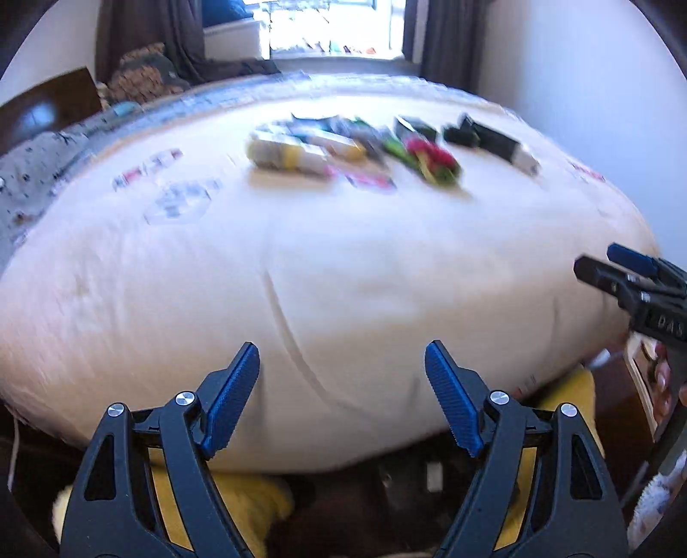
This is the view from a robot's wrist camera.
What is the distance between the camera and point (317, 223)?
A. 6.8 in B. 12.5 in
A
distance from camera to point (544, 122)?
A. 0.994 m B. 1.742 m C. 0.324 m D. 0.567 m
A
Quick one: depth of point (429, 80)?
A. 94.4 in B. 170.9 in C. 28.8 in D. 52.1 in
D
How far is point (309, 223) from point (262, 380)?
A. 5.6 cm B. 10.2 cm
B
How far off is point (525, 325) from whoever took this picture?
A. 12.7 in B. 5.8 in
B
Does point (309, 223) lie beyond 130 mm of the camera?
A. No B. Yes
B
